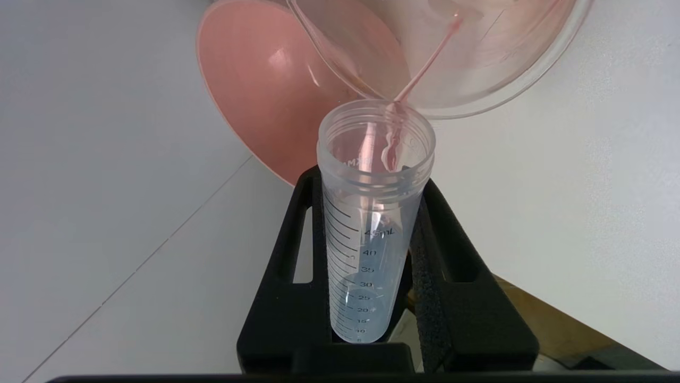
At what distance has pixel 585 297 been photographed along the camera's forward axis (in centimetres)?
29.8

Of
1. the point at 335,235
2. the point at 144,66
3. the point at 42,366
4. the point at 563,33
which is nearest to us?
the point at 335,235

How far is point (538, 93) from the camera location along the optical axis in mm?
196

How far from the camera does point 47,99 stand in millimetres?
216

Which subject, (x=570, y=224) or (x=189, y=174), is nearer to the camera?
(x=570, y=224)

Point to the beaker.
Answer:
(452, 58)

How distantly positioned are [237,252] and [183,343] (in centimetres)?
13.7

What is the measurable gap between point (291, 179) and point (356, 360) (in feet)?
0.73

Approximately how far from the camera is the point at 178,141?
32.5cm

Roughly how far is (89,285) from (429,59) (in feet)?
1.13

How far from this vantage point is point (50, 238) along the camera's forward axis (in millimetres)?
260

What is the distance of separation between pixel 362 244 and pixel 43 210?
0.26 metres

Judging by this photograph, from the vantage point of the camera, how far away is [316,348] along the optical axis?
0.204ft

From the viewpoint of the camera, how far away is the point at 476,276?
80 mm

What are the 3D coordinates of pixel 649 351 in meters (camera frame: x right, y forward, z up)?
(0.275, 0.299, -0.143)

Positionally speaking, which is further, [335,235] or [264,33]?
[264,33]

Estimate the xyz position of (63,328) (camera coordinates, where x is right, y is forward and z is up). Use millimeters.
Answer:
(-245, 305, -125)

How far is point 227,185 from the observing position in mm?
417
